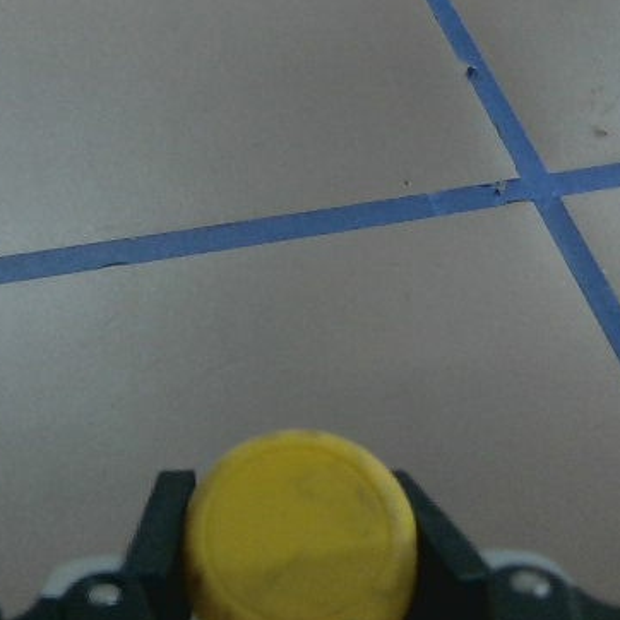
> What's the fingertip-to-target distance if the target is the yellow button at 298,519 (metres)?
Right now, the yellow button at 298,519 is 0.031 m from the gripper tips.
